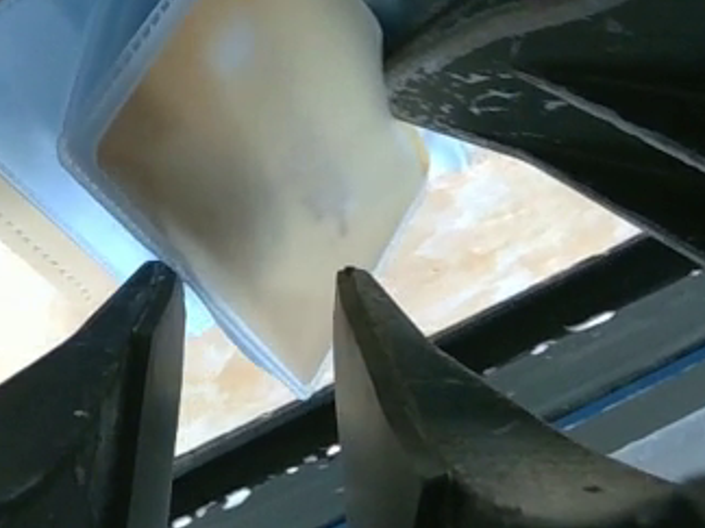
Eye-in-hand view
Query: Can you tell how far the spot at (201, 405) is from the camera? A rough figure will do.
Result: about 25 centimetres
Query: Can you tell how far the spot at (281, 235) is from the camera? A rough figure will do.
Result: about 16 centimetres
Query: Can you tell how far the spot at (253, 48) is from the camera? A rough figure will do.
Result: about 14 centimetres
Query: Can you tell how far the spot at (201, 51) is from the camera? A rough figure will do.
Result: about 13 centimetres
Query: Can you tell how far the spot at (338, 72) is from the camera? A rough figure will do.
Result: about 15 centimetres
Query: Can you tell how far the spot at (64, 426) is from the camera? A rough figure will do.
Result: about 8 centimetres
